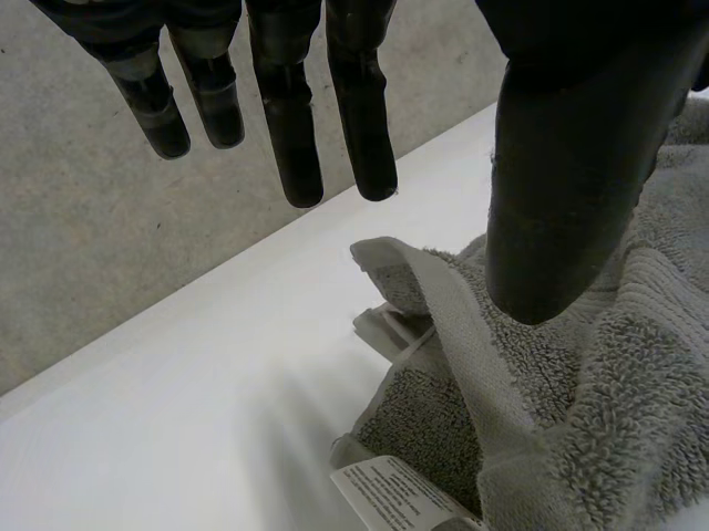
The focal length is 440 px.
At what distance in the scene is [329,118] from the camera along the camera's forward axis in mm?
737

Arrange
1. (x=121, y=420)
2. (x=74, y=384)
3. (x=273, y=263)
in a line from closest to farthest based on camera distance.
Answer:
(x=121, y=420)
(x=74, y=384)
(x=273, y=263)

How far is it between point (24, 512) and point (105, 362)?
0.736 ft

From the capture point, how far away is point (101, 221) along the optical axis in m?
0.622

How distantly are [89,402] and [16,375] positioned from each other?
0.943ft

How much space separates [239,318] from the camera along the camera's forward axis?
47.6cm

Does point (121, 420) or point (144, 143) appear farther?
point (144, 143)

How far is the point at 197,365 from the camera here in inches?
16.37

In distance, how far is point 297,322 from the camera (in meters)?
0.416

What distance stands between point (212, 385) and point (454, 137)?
60.9 centimetres

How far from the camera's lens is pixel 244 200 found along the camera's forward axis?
2.307 ft

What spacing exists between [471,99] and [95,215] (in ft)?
2.276

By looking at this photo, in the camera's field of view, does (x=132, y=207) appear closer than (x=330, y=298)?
No

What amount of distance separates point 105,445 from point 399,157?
25.35 inches

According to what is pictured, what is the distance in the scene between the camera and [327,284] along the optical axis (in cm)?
46.1

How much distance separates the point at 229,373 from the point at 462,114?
2.273 ft

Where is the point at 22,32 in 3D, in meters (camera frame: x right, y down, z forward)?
(-0.419, -0.298, 0.544)

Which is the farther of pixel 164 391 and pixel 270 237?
pixel 270 237

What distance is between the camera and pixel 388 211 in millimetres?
587

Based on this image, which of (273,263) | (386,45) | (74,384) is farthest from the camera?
(386,45)

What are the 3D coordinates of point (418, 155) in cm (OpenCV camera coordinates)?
(11.2, -20.4, 77.8)

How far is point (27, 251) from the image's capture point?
59.0 centimetres

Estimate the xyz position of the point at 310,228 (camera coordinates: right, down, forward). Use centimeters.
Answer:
(-6.8, -6.2, 65.8)
